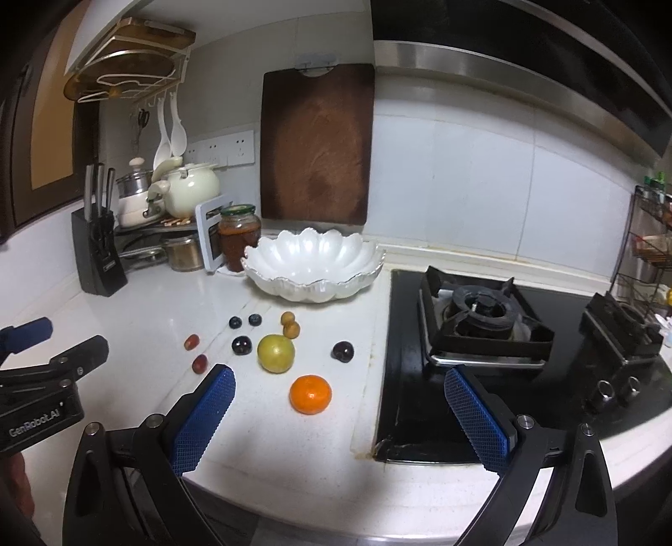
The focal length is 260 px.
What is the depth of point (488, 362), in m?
0.310
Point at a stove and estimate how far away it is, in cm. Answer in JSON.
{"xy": [474, 326], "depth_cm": 34.3}
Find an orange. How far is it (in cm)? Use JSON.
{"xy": [309, 393], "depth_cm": 25.4}
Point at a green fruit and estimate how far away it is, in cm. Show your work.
Position in the image: (274, 349)
Edge pixels: (276, 334), (276, 373)
Apparent span = 373 - 334 = 39 px
Physical span ≈ 4.8 cm
Distance = focal length * physical span / apparent span = 260 * 4.8 / 39 = 32.0 cm
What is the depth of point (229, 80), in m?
0.481
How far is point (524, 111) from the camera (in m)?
0.383
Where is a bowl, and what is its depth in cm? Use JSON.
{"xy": [309, 266], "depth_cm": 58.8}
